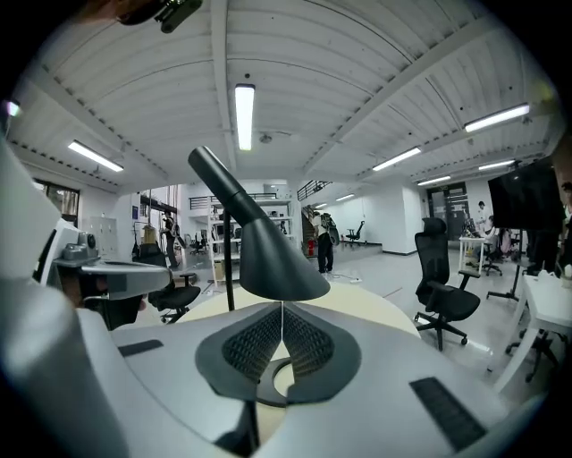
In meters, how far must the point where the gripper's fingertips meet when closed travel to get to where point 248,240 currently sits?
0.116

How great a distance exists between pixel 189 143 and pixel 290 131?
6.378 ft

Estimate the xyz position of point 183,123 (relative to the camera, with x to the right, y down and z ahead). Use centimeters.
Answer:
(-155.7, -171.3, 148.1)

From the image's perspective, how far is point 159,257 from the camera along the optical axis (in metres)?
1.473

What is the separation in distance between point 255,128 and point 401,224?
16.586 feet

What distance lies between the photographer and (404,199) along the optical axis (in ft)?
11.492

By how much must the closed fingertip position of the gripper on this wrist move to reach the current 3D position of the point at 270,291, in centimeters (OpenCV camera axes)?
(-1.1, 2.7, 7.1)

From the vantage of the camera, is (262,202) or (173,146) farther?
(262,202)

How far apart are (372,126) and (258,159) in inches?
100.84

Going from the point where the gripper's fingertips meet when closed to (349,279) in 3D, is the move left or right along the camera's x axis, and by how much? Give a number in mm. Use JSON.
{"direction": "right", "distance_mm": 1444}

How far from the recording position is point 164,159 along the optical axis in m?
2.210

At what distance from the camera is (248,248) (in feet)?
0.663

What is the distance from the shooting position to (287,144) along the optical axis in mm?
2553

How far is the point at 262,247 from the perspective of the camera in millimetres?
197

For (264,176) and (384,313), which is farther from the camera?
(264,176)

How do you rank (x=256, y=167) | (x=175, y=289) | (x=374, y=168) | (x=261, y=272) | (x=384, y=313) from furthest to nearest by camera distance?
(x=256, y=167) → (x=374, y=168) → (x=175, y=289) → (x=384, y=313) → (x=261, y=272)

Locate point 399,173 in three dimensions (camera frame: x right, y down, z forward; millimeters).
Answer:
(3878, -1991, 3509)

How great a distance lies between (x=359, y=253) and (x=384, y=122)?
13.207 feet

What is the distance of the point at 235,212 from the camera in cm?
20.8

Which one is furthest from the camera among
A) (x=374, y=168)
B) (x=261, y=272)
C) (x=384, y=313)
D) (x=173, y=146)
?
(x=374, y=168)

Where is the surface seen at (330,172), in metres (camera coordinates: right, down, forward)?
(1.499, -1.955, 3.984)

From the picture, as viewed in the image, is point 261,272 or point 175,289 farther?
point 175,289

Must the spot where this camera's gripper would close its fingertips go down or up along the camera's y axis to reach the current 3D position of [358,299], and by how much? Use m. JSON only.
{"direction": "down", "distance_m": 0.318}

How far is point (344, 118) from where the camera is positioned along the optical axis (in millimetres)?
1755

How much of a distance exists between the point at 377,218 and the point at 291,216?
3.667 m

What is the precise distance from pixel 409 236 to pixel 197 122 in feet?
20.619

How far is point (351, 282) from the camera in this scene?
98.56 inches
